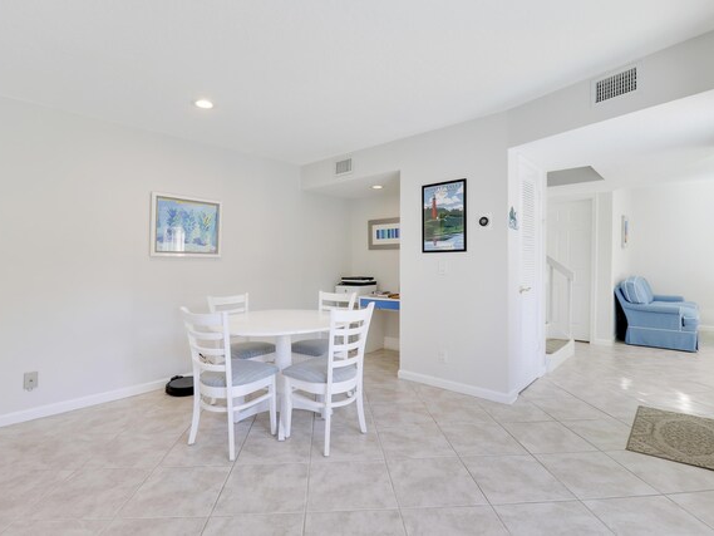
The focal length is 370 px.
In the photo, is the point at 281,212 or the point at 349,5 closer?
the point at 349,5

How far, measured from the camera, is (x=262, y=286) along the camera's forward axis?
4.20 m

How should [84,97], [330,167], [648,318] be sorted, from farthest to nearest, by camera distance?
[648,318] > [330,167] > [84,97]

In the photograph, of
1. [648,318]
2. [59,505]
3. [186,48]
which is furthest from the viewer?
[648,318]

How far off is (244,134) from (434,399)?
9.81ft

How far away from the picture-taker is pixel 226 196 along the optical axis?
12.7 feet

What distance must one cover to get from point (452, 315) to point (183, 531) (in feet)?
8.32

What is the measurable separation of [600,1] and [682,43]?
77cm

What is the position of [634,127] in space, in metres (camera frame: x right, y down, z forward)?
(1.88, -0.95, 2.57)

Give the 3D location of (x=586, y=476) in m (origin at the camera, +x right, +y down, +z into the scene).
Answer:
(1.24, 1.13, 2.04)

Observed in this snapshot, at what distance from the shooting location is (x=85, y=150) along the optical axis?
296 cm

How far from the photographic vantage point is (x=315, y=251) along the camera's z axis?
4807 mm

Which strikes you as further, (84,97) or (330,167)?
(330,167)

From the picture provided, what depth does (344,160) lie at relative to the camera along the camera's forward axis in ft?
13.6

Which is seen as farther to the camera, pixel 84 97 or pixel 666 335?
pixel 666 335

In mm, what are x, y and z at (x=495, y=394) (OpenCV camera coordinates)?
(1154, 1064, 3137)

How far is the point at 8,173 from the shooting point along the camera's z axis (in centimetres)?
261

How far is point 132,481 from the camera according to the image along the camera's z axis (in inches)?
75.5

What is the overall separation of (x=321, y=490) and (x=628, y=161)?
12.3 ft

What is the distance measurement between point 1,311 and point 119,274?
80 centimetres

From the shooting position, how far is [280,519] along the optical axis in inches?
65.2

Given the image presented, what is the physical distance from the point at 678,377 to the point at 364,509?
376 centimetres

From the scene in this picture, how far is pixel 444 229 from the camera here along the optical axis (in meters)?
3.42
